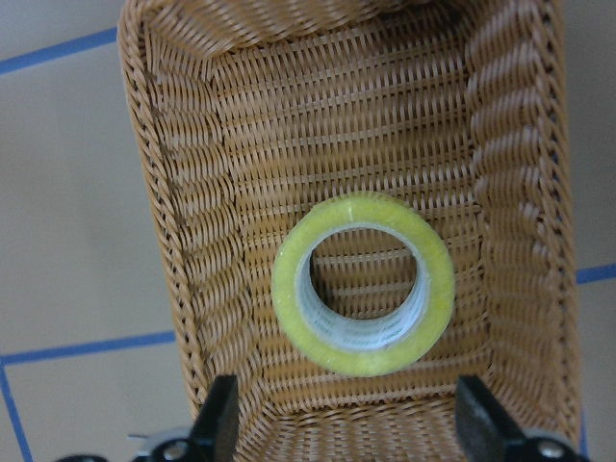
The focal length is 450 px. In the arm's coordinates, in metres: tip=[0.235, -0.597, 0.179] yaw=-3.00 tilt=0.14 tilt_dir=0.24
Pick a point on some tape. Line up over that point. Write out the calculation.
Tape: pixel (381, 346)
Spot straight below the gripper: (362, 281)
Gap right in the picture ≈ 0.014 m
Gap up in the picture ≈ -0.032 m
Picture right, in the arm's axes = (cos(yaw), sin(yaw)) = (cos(-3.00), sin(-3.00)) = (-0.990, -0.141)
Picture up, in the arm's axes = (-sin(yaw), cos(yaw)) = (0.141, -0.990)
Move = gap right · picture right + gap up · picture up = 0.014 · (-0.990, -0.141) + (-0.032) · (0.141, -0.990) = (-0.018, 0.030) m
Goal = tip + move = (0.235, -0.597) + (-0.018, 0.030) = (0.217, -0.567) m
Distance to move = √((-0.018)² + 0.030²) = 0.035 m
Lined up already (within 0.02 m)? 0.035 ≥ 0.02, so no
